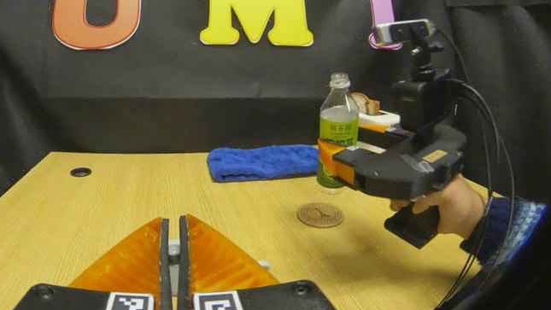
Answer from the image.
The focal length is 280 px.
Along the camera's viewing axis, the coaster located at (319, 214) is 502 mm out.
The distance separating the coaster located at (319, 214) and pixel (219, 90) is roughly 449 mm.
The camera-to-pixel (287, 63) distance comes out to 752 mm.
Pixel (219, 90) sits 705 mm from the camera.
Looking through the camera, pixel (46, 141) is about 581 mm away.
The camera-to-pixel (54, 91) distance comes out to 535 mm.
